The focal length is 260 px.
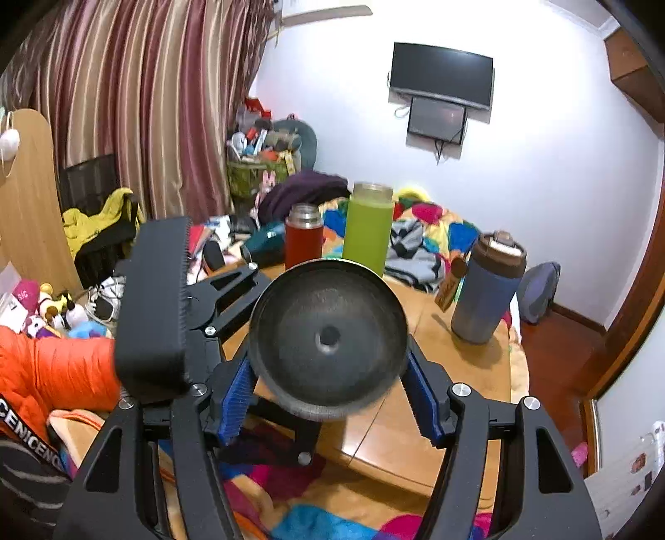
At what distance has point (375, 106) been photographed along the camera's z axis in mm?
1643

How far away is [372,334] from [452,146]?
75.50 inches

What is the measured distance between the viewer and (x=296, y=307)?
0.372ft

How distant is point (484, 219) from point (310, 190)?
4.464 feet

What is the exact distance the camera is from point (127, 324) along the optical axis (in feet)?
0.197

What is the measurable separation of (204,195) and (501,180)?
2.294 meters

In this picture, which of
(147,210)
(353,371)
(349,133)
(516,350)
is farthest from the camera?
(349,133)

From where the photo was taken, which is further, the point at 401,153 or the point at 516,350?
the point at 401,153

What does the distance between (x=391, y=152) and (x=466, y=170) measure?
58.7cm

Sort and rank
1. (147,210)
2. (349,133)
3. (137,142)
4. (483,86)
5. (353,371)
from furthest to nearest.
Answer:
1. (349,133)
2. (147,210)
3. (137,142)
4. (483,86)
5. (353,371)

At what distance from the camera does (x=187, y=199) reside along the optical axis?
177.7cm

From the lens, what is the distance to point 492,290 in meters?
0.279

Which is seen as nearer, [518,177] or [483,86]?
[483,86]

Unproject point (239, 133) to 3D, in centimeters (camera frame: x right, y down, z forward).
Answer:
(-78.4, -128.1, 196.1)

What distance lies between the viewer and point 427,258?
2.558ft

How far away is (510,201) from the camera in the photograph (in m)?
1.457

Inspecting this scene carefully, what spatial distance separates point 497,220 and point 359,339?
1974 mm

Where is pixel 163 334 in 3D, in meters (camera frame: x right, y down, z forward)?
(-0.047, 0.017, 0.063)

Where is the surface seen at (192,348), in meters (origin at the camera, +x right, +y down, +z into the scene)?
(-0.081, 0.044, 0.136)

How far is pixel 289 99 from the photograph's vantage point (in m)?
1.928

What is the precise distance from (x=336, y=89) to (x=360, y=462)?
228.3 cm

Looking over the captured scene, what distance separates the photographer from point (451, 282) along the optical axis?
0.345 metres

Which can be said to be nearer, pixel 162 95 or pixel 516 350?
pixel 516 350
